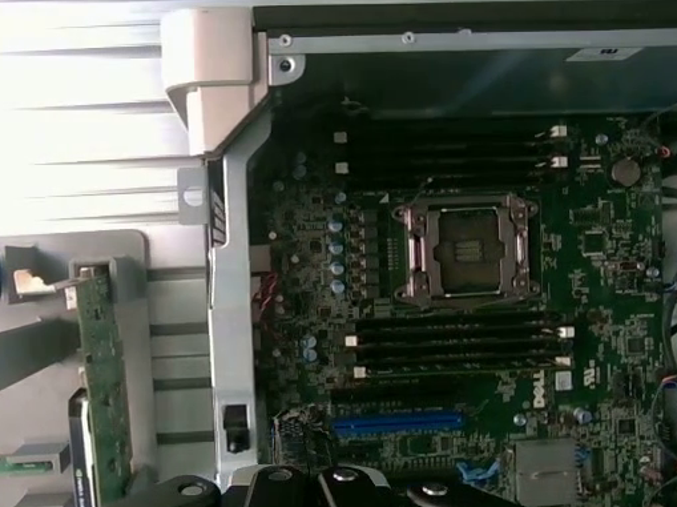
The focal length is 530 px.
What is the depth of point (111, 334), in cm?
33.4
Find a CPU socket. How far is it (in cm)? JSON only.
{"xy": [467, 241], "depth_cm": 36.0}
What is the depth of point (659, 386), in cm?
35.5
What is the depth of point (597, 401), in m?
0.370
